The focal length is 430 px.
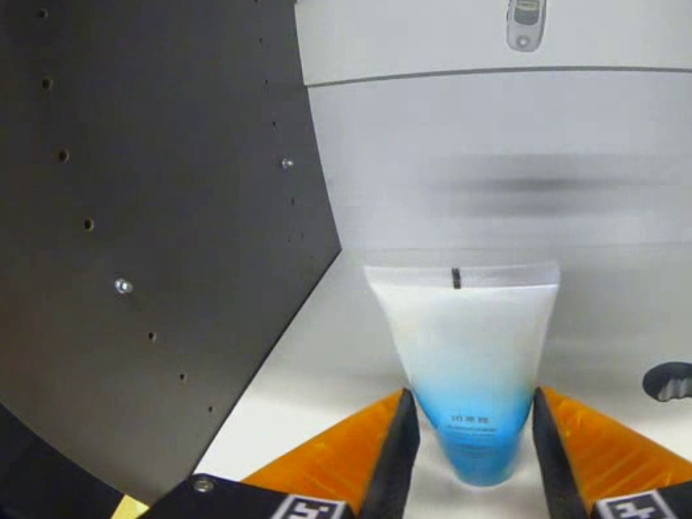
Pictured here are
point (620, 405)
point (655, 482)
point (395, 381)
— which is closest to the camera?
point (655, 482)

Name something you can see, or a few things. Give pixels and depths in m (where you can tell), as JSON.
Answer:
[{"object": "pale shelf", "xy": [655, 32], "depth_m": 0.186}, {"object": "open cabinet", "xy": [91, 157]}, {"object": "small flip phone", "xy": [527, 19], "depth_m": 0.218}, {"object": "dark oval cut-out", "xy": [680, 381], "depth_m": 0.169}, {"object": "soft tube", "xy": [462, 334]}]

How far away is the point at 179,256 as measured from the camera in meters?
0.204

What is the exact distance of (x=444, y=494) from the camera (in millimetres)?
164

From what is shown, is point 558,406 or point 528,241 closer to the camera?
point 558,406

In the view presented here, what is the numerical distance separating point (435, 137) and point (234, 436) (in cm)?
26.0

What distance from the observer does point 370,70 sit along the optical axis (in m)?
0.279

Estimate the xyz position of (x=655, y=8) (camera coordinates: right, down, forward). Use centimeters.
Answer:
(18.6, -18.7, 17.6)

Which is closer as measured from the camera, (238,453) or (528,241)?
(238,453)

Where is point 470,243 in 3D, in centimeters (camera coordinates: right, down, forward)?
(9.9, -1.4, 33.2)

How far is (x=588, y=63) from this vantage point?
219 millimetres

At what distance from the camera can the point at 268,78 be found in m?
0.260

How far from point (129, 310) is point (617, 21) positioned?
1.089ft

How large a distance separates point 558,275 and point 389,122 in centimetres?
17.8

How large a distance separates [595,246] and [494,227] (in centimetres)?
8.4

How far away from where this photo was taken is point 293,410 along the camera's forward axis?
0.232 meters

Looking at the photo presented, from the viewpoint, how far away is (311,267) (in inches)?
13.06

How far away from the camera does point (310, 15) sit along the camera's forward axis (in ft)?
0.885
